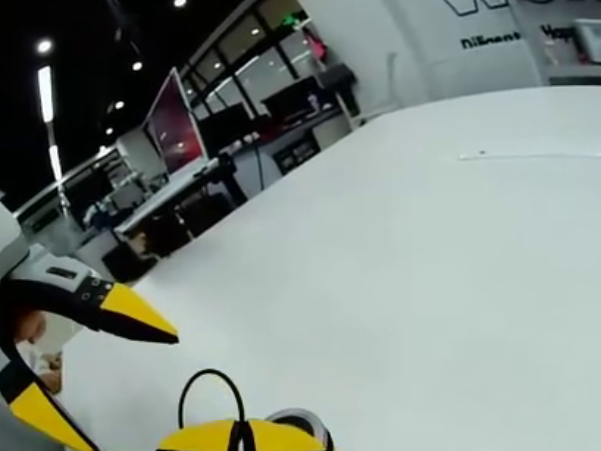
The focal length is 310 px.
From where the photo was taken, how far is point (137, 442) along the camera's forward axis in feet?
0.530

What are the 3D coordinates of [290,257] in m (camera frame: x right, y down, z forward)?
(-0.011, 0.036, 0.343)

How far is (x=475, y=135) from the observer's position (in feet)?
1.521

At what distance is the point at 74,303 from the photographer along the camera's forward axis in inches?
5.51

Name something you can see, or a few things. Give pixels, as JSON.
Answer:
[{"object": "ring", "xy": [204, 384]}, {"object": "wheel", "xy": [303, 425]}]

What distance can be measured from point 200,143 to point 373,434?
605 millimetres

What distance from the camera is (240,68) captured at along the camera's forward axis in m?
3.489

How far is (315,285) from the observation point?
27.3 cm

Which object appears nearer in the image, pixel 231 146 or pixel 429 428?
pixel 429 428

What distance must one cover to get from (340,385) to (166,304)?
28.5cm

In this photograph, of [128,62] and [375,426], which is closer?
[375,426]

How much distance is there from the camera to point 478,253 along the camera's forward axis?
0.709 feet

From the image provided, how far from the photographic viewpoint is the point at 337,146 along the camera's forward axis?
2.811 ft

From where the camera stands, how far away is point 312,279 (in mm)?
283

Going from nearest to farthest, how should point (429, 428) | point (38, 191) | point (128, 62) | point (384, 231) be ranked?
point (429, 428)
point (384, 231)
point (128, 62)
point (38, 191)

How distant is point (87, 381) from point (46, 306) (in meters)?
0.193

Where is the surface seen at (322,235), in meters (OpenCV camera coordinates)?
(0.026, 0.012, 0.363)

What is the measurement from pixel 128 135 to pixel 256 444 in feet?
16.444
